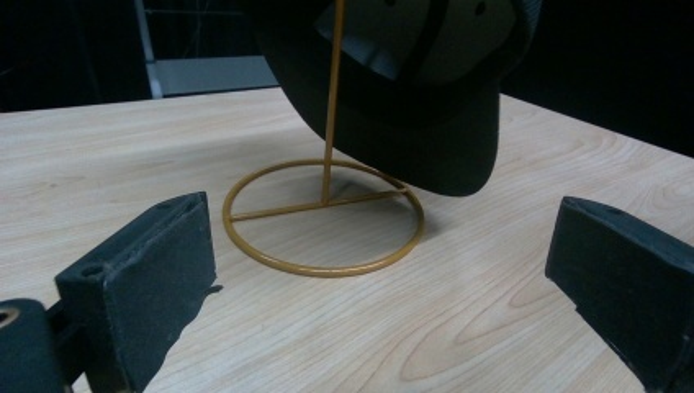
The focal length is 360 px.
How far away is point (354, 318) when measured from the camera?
0.20 meters

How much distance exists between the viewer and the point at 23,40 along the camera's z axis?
137.1 cm

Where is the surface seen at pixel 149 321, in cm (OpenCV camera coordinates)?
(-3.7, 2.3, 6.6)

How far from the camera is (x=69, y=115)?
1.381ft

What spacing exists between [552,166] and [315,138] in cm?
26.9

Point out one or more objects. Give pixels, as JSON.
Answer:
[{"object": "gold wire stand", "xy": [324, 215]}]

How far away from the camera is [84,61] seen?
1.34 metres

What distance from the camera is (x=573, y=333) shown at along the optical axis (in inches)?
7.97

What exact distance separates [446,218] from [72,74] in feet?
5.49

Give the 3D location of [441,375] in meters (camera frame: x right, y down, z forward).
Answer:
(0.046, 0.088, 0.175)

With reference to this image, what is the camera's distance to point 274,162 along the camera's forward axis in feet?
1.16

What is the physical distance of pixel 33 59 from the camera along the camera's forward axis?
1.41 m

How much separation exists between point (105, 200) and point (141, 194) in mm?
26

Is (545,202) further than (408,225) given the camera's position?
Yes

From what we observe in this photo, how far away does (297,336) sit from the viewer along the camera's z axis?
7.40 inches

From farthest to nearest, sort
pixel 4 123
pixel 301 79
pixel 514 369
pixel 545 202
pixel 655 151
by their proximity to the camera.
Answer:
pixel 655 151 → pixel 4 123 → pixel 545 202 → pixel 301 79 → pixel 514 369

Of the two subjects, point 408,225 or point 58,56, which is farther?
point 58,56

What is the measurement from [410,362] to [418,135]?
0.13m
